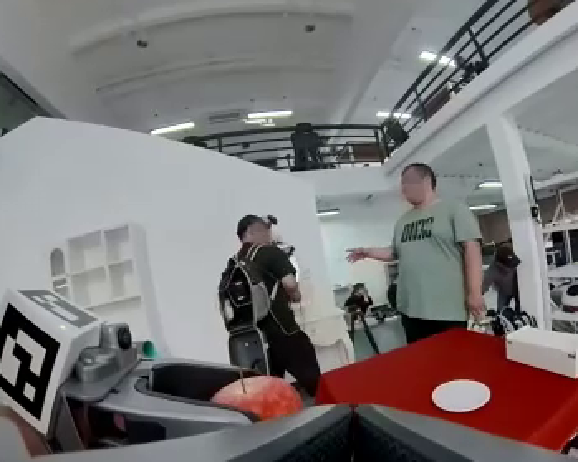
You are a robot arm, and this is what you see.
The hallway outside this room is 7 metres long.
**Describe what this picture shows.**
Two people stand in a white indoor space with an upper railing, near a table with a cloth over it, while parts of a gripper and a black-and-white marker fill the foreground.

**In this picture, how far from the camera is the apple near <262, 399>? (in metres)**
Around 0.15 meters.

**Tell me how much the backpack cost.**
Can't tell from the photo.

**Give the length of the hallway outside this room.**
The hallway is 7 metres long.

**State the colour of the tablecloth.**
The tablecloth is red.

